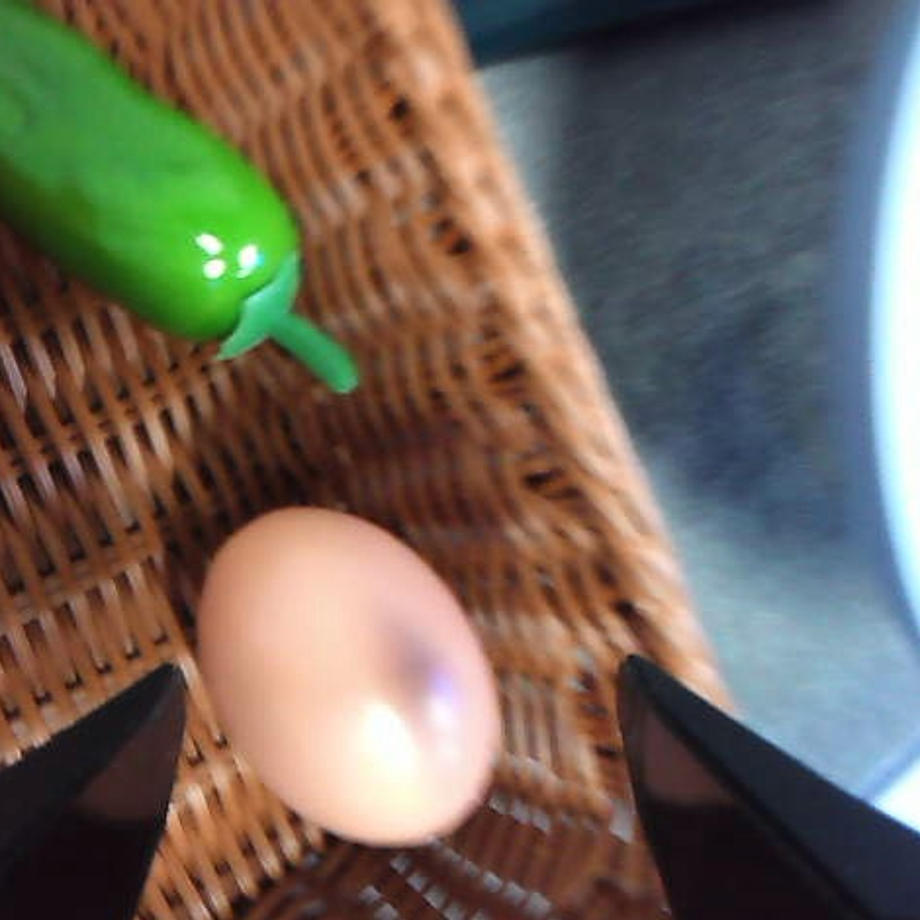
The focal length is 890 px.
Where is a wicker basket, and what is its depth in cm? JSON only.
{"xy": [47, 464], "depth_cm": 16.0}
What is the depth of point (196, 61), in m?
0.157
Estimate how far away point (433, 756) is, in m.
0.142
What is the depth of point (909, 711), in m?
0.265
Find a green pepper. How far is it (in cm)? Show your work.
Pixel: (112, 181)
Edges: (31, 241), (144, 89)
Span in the image = sqrt((144 - 31)^2 + (241 - 89)^2) = 189 px
Actual span ≈ 3.0 cm
Depth = focal length * actual span / span in the image = 890 * 3.0 / 189 = 14.1 cm
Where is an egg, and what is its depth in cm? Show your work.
Pixel: (347, 676)
Edges: (220, 548), (475, 803)
Span in the image = sqrt((475 - 220)^2 + (803 - 548)^2) = 361 px
Actual span ≈ 6.1 cm
Depth = focal length * actual span / span in the image = 890 * 6.1 / 361 = 15.0 cm
